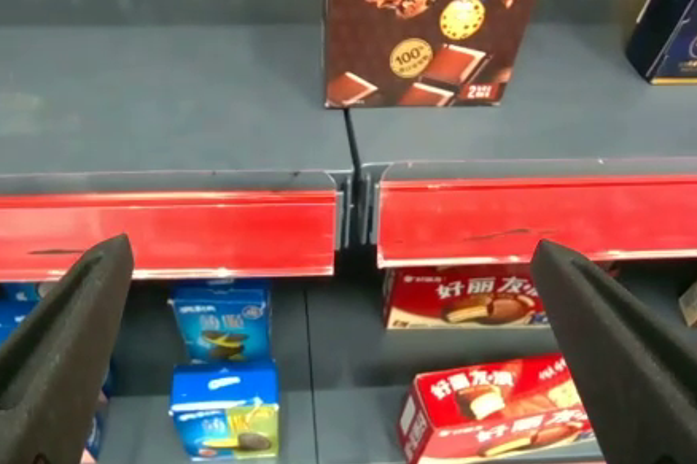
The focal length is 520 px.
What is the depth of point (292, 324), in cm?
65.0
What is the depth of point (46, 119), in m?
0.256
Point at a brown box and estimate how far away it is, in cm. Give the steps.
Pixel: (419, 42)
Opposite edges: (325, 46), (517, 46)
Apparent span = 517 - 325 = 192 px
True span ≈ 9.0 cm
Depth = focal length * true span / apparent span = 520 * 9.0 / 192 = 24.4 cm
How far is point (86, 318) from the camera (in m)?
0.094
